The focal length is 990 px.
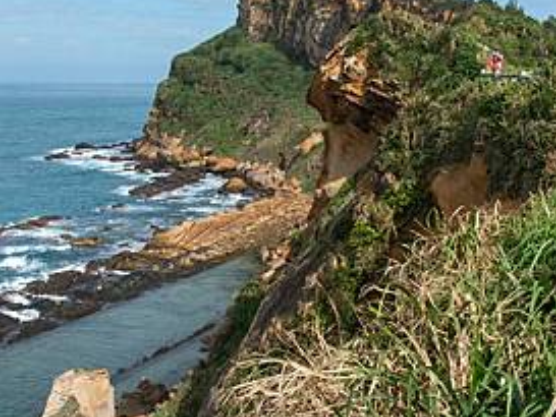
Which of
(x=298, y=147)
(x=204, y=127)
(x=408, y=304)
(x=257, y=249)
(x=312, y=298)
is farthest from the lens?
(x=204, y=127)

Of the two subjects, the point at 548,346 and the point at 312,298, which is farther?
the point at 312,298

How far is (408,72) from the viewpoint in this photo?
23.6m

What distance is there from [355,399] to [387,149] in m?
14.1

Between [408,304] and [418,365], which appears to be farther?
[408,304]

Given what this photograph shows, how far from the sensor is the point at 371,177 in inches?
748

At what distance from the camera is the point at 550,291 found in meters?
6.57

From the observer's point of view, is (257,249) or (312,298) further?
(257,249)

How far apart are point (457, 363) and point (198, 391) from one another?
48.0 ft

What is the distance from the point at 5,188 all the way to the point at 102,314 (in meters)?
33.5

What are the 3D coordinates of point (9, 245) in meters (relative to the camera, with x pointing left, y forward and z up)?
(12.20, 45.39, -1.67)

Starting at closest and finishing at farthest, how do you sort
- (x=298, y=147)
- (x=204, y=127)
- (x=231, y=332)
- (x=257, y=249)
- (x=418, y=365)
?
(x=418, y=365)
(x=231, y=332)
(x=257, y=249)
(x=298, y=147)
(x=204, y=127)

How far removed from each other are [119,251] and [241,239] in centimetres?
535

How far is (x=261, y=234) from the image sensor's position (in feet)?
147

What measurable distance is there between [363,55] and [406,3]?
39.8 m

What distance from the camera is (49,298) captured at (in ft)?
115

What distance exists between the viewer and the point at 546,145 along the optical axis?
46.7ft

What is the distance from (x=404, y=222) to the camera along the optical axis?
17.1 meters

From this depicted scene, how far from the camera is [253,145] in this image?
67.6 metres

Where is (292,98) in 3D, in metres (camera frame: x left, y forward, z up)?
(-1.05, 71.70, 7.96)

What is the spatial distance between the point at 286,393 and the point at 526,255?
278 centimetres

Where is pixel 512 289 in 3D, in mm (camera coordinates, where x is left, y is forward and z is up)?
(-1615, 6748, -562)

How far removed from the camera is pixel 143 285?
120 ft
